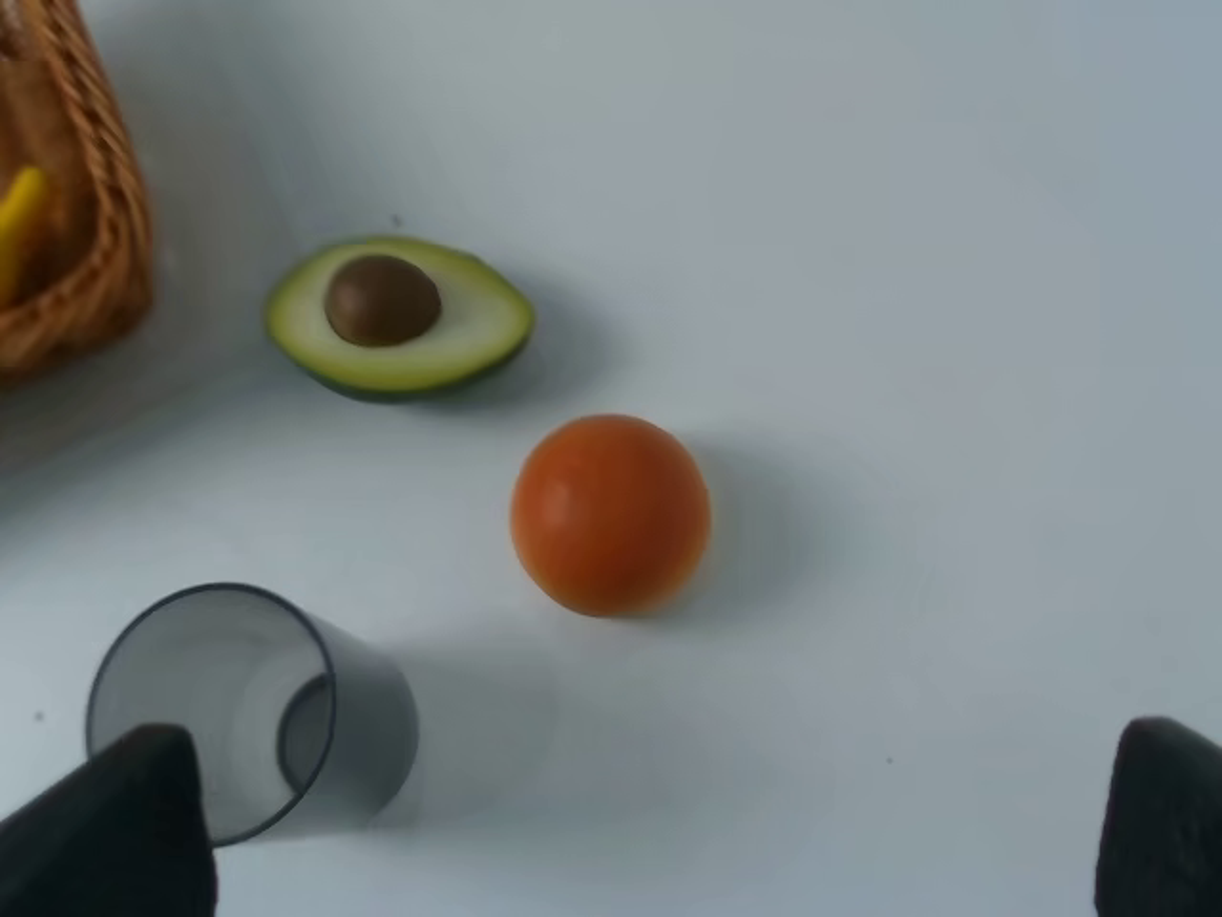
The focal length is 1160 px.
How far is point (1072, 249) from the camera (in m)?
0.423
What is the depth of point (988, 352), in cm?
41.7
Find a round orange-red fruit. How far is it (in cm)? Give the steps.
Position in the image: (611, 514)
Opposite edges: (510, 515), (711, 515)
Size in pixels = 711 - 510 = 201 px
True size: about 6.6 cm
Depth = focal length * true size / size in pixels = 1160 * 6.6 / 201 = 38.1 cm
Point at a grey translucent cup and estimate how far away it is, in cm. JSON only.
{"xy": [247, 709], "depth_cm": 39.1}
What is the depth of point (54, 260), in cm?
44.3
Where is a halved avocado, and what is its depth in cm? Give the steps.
Position in the image: (398, 319)
Opposite edges: (266, 319), (533, 319)
Size in pixels = 533 - 266 = 267 px
True size: about 9.2 cm
Depth = focal length * true size / size in pixels = 1160 * 9.2 / 267 = 40.0 cm
